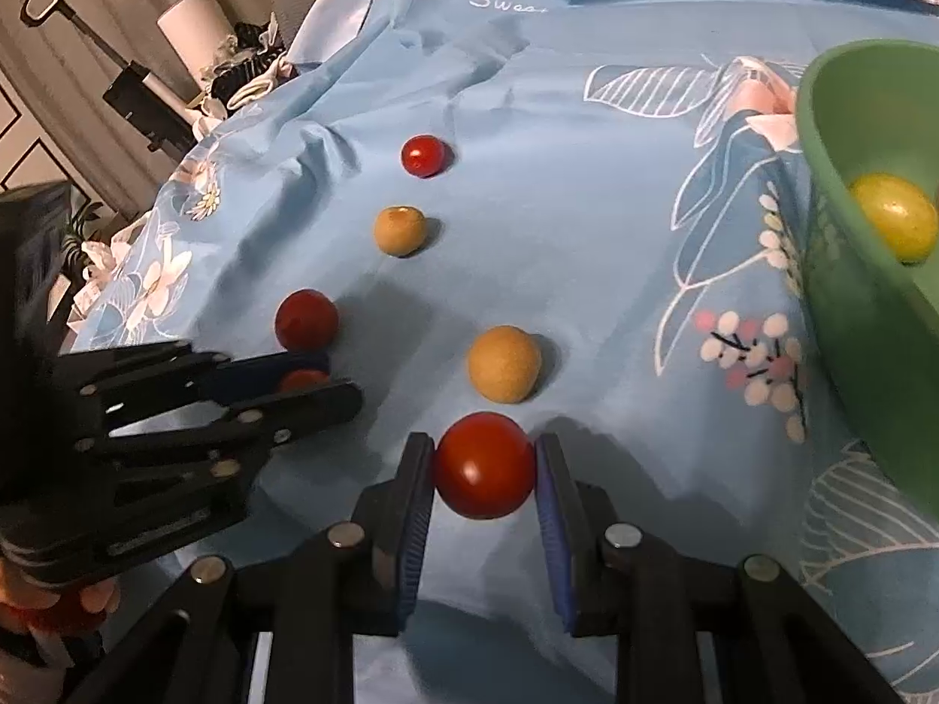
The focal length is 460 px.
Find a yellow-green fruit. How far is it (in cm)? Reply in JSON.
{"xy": [504, 358], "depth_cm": 15.4}
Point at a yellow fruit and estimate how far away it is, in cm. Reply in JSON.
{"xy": [400, 229], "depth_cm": 22.0}
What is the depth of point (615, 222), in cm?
20.1
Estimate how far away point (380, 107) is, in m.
0.29
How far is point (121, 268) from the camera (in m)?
0.39
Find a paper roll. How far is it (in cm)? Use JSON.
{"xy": [195, 25], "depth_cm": 79.0}
